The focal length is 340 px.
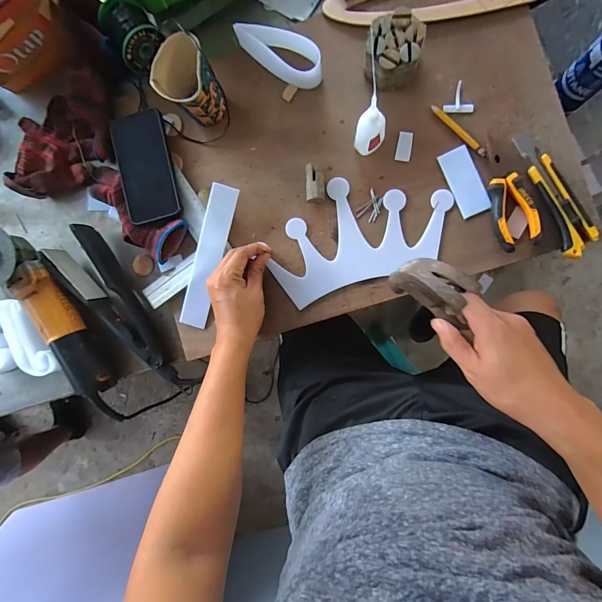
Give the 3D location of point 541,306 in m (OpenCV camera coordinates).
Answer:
(0.442, 0.011, 0.632)

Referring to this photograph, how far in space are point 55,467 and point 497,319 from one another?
1693 mm

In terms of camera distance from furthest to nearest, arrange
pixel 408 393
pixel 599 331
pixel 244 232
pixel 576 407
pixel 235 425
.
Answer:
pixel 599 331
pixel 244 232
pixel 408 393
pixel 235 425
pixel 576 407

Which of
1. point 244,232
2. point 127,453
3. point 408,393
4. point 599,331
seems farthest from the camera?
point 127,453

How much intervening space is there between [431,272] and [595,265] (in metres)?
1.141

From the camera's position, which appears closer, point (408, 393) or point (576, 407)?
point (576, 407)

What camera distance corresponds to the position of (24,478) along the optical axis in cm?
139.6

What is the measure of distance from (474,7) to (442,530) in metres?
0.610

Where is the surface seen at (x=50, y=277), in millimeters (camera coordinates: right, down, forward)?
(-377, -36, 515)

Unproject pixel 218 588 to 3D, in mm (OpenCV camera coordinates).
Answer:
(-77, 269, 322)

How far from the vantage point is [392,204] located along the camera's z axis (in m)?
0.479

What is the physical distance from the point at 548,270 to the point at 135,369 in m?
1.240

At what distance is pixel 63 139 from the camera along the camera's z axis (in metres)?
0.561

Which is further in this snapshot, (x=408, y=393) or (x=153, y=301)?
(x=153, y=301)

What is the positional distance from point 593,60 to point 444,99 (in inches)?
10.06

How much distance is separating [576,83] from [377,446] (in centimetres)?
64.8

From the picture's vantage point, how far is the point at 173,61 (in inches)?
17.50

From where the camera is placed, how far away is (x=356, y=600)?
0.846 feet

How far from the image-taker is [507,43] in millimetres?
455

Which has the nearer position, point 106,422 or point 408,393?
point 408,393

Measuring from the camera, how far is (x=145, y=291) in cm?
51.9

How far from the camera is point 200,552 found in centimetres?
32.7

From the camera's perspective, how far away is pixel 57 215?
0.574 metres
